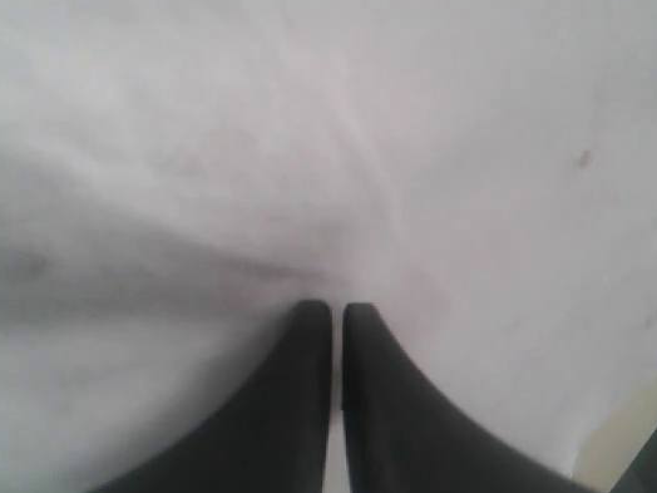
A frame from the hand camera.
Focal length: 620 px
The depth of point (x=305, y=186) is 11 centimetres.
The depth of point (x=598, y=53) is 15 centimetres.
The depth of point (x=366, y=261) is 12 centimetres.
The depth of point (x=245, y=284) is 11 centimetres.
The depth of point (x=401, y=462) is 6 centimetres.
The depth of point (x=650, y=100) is 17 centimetres.
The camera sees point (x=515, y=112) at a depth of 14 centimetres.
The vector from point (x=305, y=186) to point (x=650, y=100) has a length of 11 centimetres.
